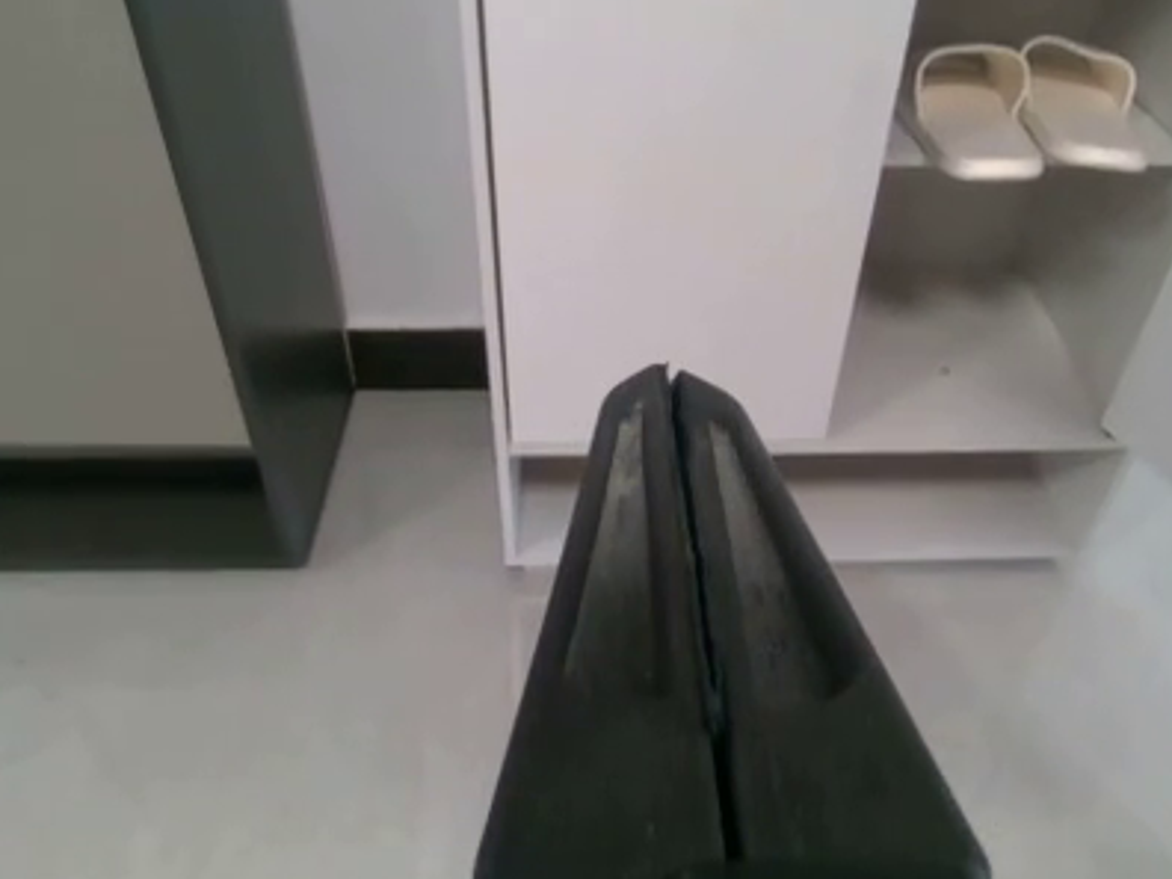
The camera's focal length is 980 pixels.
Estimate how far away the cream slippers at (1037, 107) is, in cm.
69.7
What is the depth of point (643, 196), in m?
0.622
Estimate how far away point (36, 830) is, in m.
0.680
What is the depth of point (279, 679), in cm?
76.5
